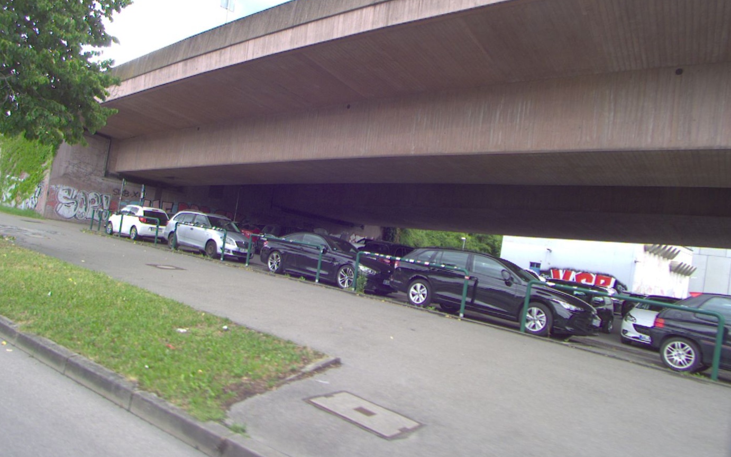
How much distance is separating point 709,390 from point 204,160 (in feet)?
71.7

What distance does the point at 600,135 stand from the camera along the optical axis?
1414cm

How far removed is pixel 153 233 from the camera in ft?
69.6

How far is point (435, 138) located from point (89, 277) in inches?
447

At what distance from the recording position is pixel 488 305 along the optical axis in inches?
437

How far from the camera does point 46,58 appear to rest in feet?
31.5

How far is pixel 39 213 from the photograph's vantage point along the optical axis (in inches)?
1139

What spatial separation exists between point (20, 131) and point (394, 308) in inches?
334

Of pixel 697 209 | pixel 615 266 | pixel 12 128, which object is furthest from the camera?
pixel 615 266

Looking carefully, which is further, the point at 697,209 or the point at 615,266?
the point at 615,266

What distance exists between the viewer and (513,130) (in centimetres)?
1541

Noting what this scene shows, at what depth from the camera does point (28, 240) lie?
583 inches

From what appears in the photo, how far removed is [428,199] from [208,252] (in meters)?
15.3

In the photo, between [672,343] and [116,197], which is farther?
[116,197]

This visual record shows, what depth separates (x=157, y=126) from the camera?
2665 centimetres

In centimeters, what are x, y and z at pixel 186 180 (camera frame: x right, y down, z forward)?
(-1096, -281, 3110)

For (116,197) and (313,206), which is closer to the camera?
(116,197)

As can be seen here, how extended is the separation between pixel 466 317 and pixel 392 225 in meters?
31.1

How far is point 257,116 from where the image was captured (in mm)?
22295

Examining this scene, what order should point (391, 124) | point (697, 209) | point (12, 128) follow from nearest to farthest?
point (12, 128) < point (391, 124) < point (697, 209)

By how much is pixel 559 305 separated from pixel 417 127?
28.1 ft

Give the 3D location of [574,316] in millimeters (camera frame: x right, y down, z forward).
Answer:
(3929, 1598, 10255)

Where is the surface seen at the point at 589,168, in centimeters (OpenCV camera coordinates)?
(647, -167, 1581)
